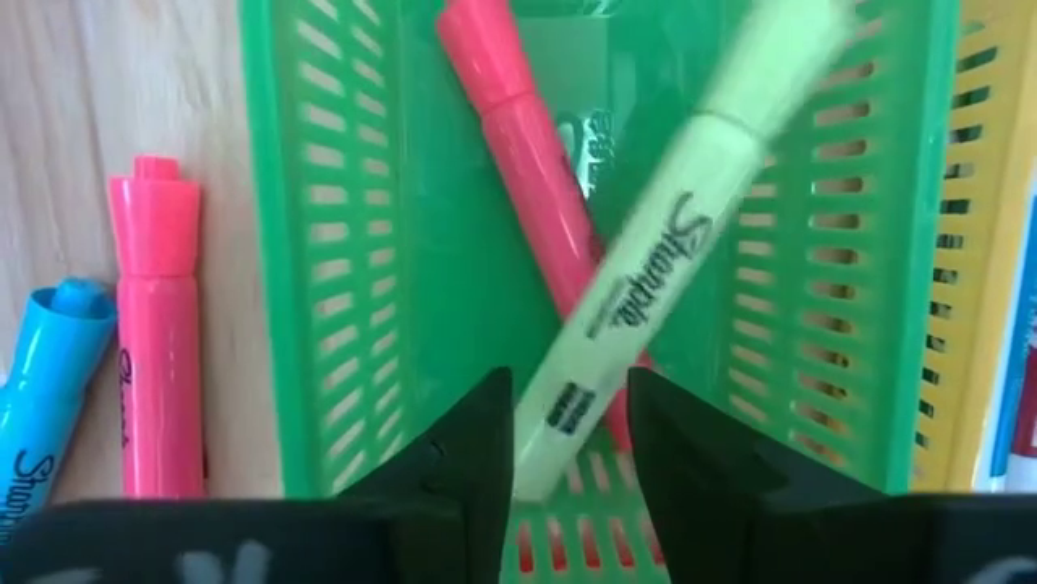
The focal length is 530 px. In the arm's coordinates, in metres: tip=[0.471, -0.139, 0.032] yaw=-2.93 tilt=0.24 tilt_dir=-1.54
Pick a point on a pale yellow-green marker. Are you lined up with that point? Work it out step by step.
Pale yellow-green marker: at (648, 276)
Going straight down, the gripper lands at: (571, 384)
Gap right in the image ≈ 0.014 m
Gap up in the image ≈ 0.023 m
Image right, in the arm's axes = (cos(yaw), sin(yaw)) = (cos(-2.93), sin(-2.93)) = (-0.978, -0.210)
Image up, in the arm's axes = (-sin(yaw), cos(yaw)) = (0.210, -0.978)
Move = gap right × image right + gap up × image up = 0.014 × (-0.978, -0.210) + 0.023 × (0.210, -0.978) = (-0.009, -0.025) m
Goal = tip + move = (0.471, -0.139) + (-0.009, -0.025) = (0.462, -0.164) m
Length of the move = √((-0.009)² + (-0.025)²) = 0.027 m
Lined up (within 0.02 m)? 0.027 ≥ 0.02, so no
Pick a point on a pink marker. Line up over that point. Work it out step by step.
Pink marker: at (519, 148)
Going straight down, the gripper lands at: (571, 384)
Gap right in the image ≈ -0.009 m
Gap up in the image ≈ 0.051 m
Image right, in the arm's axes = (cos(yaw), sin(yaw)) = (cos(-2.93), sin(-2.93)) = (-0.978, -0.210)
Image up, in the arm's axes = (-sin(yaw), cos(yaw)) = (0.210, -0.978)
Move = gap right × image right + gap up × image up = -0.009 × (-0.978, -0.210) + 0.051 × (0.210, -0.978) = (0.020, -0.048) m
Goal = tip + move = (0.471, -0.139) + (0.020, -0.048) = (0.491, -0.187) m
Length of the move = √(0.020² + (-0.048)²) = 0.052 m
Lined up before moving (within 0.02 m)? 0.052 ≥ 0.02, so no
